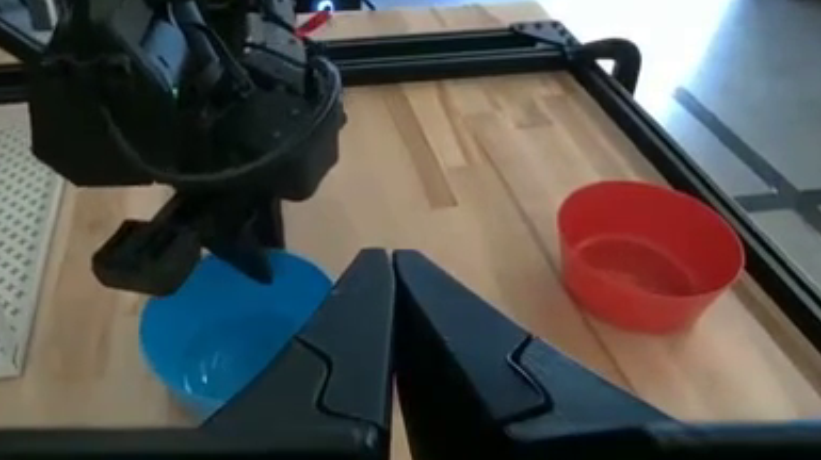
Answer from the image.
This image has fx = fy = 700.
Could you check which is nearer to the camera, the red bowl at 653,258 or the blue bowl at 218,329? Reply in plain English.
The blue bowl is the nearer one.
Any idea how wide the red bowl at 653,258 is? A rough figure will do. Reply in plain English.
Roughly 5 inches.
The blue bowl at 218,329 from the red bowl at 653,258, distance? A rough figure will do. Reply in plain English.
~13 inches
